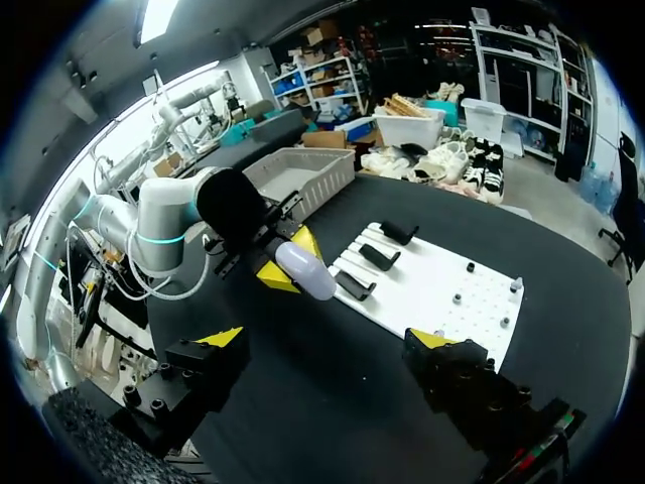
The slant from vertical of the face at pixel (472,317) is 90 degrees.
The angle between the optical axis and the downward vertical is 49 degrees.
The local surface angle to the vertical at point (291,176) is 88 degrees.
